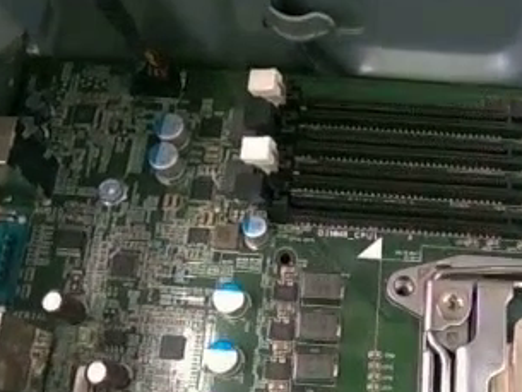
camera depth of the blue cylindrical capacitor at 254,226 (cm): 17.6
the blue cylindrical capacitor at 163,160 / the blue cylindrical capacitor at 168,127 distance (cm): 1.0
